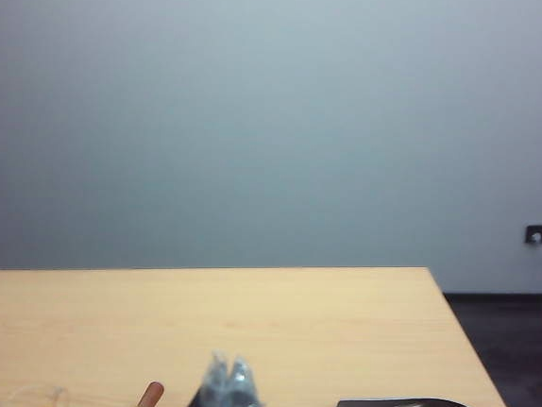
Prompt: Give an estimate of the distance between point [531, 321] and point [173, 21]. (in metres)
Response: 2.04 m

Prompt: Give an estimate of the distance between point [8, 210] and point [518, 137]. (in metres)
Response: 2.22 m

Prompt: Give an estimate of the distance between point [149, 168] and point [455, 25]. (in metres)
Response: 1.34 m

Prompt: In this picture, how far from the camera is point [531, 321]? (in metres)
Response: 1.99 m

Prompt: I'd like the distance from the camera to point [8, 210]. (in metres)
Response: 1.93 m

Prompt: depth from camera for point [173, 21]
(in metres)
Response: 1.66 m

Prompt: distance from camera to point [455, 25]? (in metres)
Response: 1.65 m

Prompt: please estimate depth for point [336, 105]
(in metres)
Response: 1.74 m

